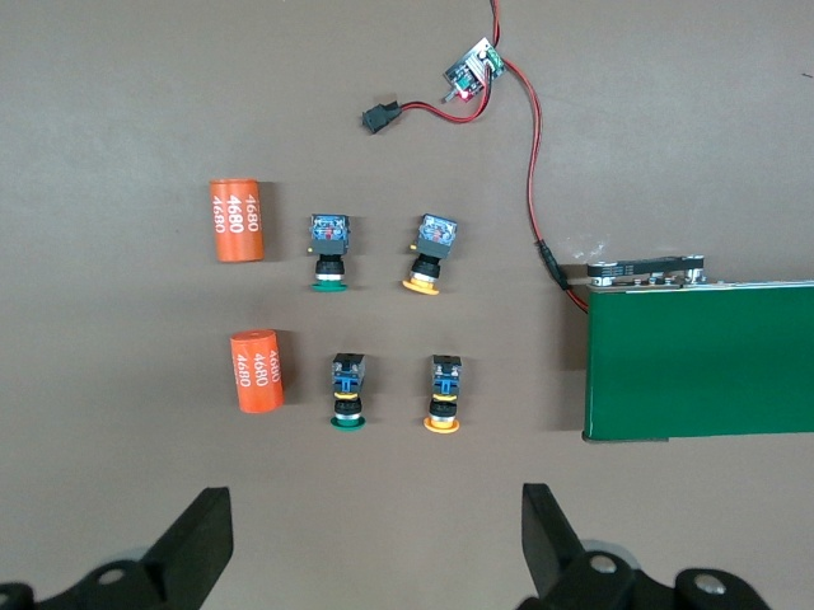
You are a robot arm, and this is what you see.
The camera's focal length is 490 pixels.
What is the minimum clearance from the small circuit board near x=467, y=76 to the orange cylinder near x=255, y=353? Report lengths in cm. 28.9 centimetres
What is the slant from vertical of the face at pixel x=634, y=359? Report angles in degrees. 88°
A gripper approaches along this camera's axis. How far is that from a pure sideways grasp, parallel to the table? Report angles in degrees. 79°
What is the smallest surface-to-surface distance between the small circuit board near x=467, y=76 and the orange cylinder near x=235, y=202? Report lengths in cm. 20.1 centimetres
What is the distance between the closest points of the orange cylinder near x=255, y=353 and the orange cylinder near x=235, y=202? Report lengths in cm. 7.3 centimetres
